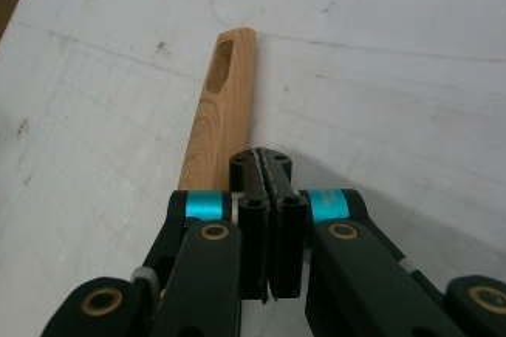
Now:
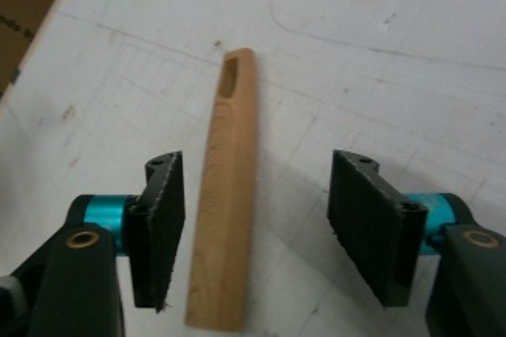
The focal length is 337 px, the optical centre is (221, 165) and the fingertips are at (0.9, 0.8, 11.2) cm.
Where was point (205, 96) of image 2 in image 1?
[149, 103]
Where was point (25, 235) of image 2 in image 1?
out of view
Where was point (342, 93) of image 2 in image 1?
[283, 92]
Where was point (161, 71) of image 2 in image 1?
[108, 79]
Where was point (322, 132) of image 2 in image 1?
[263, 136]
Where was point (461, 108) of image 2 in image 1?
[403, 103]
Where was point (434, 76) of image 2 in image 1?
[374, 68]
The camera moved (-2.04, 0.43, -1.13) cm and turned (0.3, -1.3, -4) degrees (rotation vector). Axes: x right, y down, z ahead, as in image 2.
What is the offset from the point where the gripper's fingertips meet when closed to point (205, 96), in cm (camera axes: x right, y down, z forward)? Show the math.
Same point in image 1: (149, 103)
Lens distortion: small
With the camera's turn undone = (149, 103) rotated by (-0.3, 1.3, 4) degrees = (161, 101)
Parallax in x = 161 − 205 = -44 px
Pixels from centre = 161 − 221 = -60 px
Depth = (focal length × move right − pixels from centre × move ahead) ÷ parallax = (337 × (-2.04) − (-60) × (-1.13)) ÷ (-44) = (-687.48 − 67.8) ÷ (-44) = -755.28 ÷ (-44) = 17.2 cm
Right of the camera = (x − centre x) × depth ÷ focal length = (205 − 221) × 17.2 ÷ 337 = -0.8 cm
Down from the camera = (y − centre y) × depth ÷ focal length = (96 − 165) × 17.2 ÷ 337 = -3.5 cm
From the fingertips = (right, down, depth) − fingertips = (-0.8, -3.5, 17.2) − (0.9, 0.8, 11.2) = (-1.7, -4.3, 6.0) cm
Would closing now pinch that exact spot? no
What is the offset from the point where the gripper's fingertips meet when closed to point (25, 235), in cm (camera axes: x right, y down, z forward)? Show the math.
Same point in image 1: out of view, so can't triangulate
Estimated depth ≈ 25.3 cm
Right of the camera ≈ -14.9 cm
Down from the camera ≈ 5.3 cm
From the fingertips = (right, down, depth) − fingertips = (-14.9, 5.3, 25.3) − (0.9, 0.8, 11.2) = (-15.8, 4.5, 14.1) cm
Would closing now pinch that exact spot? no
